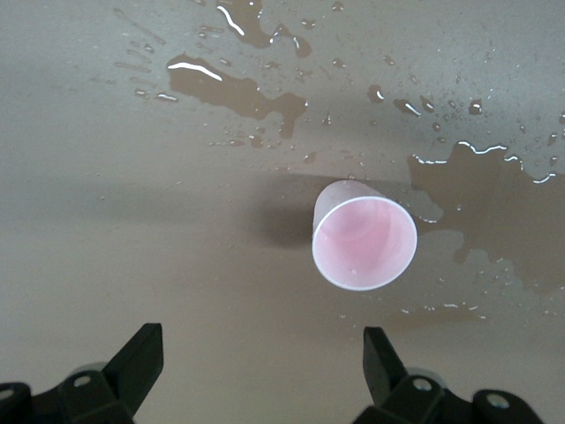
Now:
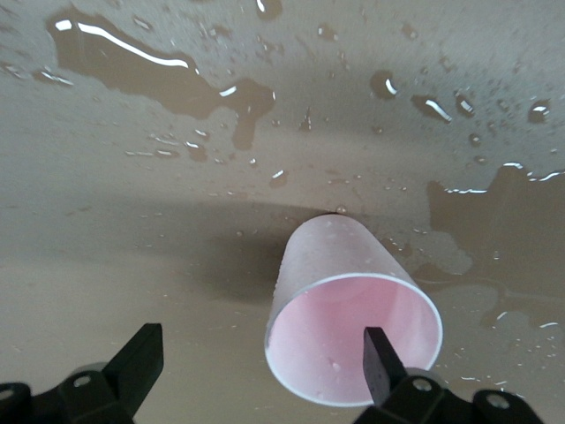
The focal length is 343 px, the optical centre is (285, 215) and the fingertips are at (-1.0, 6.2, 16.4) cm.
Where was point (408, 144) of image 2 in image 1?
[393, 131]
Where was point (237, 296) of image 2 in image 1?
[281, 243]
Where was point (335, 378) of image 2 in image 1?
[354, 277]
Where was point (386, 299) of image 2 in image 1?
[384, 232]
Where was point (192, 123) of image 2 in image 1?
[254, 122]
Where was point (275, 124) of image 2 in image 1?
[307, 121]
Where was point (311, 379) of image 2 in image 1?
[338, 275]
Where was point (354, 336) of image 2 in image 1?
[364, 257]
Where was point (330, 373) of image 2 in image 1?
[350, 275]
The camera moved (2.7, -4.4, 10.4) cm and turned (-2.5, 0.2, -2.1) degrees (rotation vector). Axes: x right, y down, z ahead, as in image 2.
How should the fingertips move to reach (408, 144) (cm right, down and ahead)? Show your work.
Same point in image 1: (393, 131)
Lens distortion: small
Without the rotation = (393, 131) rotated by (2.5, -0.2, 2.1) degrees = (396, 119)
Disparity in y = 119 - 144 = -25 px
Pixels from centre = 119 - 215 = -96 px
Depth = (focal length * move down - pixels from centre * move ahead) / disparity = (343 * (-4.4) - (-96) * 10.4) / (-25) = (-1509.2 - (-998.4)) / (-25) = -510.8 / (-25) = 20.4 cm
Right of the camera = (x - centre x) * depth / focal length = (408 - 285) * 20.4 / 343 = 7.3 cm
Down from the camera = (y - centre y) * depth / focal length = (144 - 215) * 20.4 / 343 = -4.2 cm
Offset = (right, down, depth) - fingertips = (7.3, -4.2, 20.4) - (-1.0, 6.2, 16.4) = (8.3, -10.4, 4.0) cm
Between the fingers? no
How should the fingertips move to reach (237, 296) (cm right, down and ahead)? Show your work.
Same point in image 1: (281, 243)
Lens distortion: small
Without the rotation = (281, 243) rotated by (2.5, -0.2, 2.1) degrees = (279, 228)
Disparity in y = 228 - 296 = -68 px
Pixels from centre = 228 - 215 = 13 px
Depth = (focal length * move down - pixels from centre * move ahead) / disparity = (343 * (-4.4) - 13 * 10.4) / (-68) = (-1509.2 - 135.2) / (-68) = -1644.4 / (-68) = 24.2 cm
Right of the camera = (x - centre x) * depth / focal length = (237 - 285) * 24.2 / 343 = -3.4 cm
Down from the camera = (y - centre y) * depth / focal length = (296 - 215) * 24.2 / 343 = 5.7 cm
Offset = (right, down, depth) - fingertips = (-3.4, 5.7, 24.2) - (-1.0, 6.2, 16.4) = (-2.4, -0.5, 7.8) cm
Between the fingers? no
